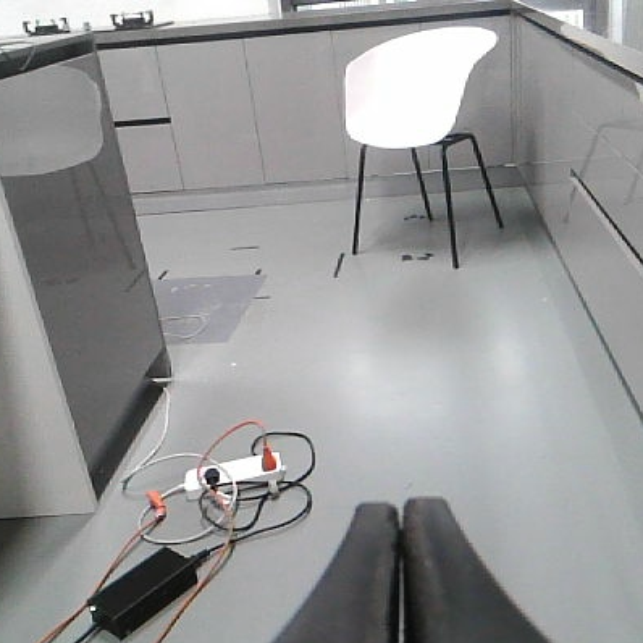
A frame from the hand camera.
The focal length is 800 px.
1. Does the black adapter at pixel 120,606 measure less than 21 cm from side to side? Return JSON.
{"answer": true}
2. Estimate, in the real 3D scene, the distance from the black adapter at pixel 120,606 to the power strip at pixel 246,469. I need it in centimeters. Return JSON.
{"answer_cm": 45.0}
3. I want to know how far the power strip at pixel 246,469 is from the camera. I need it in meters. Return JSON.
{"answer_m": 1.765}
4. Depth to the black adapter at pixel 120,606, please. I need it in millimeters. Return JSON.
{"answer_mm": 1375}
